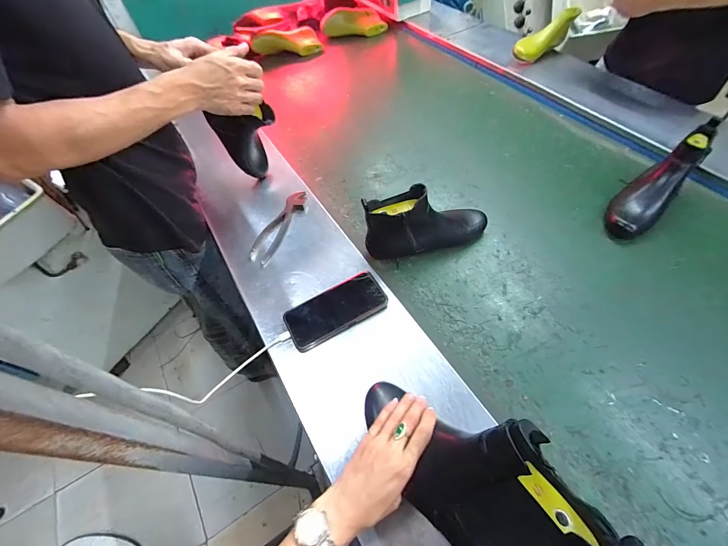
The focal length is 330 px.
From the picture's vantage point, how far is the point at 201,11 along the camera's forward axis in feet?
3.25

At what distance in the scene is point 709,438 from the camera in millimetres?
448

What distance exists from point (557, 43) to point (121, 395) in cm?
137.8

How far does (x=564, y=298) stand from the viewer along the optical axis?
0.59 m

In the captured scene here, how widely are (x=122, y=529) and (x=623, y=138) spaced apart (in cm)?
188.1

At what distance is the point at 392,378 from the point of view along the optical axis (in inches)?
19.86

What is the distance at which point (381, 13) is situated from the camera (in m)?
1.32

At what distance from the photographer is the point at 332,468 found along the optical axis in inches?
17.42

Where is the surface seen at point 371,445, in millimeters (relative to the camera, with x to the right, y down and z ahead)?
(9, 196, 375)

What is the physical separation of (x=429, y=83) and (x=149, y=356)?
1569 mm

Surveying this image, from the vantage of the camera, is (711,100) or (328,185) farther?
(711,100)

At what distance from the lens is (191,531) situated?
3.544 feet

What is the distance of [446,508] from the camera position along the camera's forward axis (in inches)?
13.55

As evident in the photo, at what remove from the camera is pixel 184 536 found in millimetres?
1086

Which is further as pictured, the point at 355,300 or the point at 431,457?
the point at 355,300

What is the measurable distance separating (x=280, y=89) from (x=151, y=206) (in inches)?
27.31

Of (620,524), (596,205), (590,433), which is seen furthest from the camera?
(596,205)

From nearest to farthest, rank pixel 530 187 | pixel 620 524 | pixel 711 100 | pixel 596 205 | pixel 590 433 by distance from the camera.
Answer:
pixel 620 524, pixel 590 433, pixel 596 205, pixel 530 187, pixel 711 100

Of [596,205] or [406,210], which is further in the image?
[596,205]

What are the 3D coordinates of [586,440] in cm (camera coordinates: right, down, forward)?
(31.6, 23.7, 45.9)

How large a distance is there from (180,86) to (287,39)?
928mm

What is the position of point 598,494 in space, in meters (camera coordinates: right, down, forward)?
(0.307, 0.288, 0.423)

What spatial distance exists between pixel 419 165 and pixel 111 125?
634 millimetres
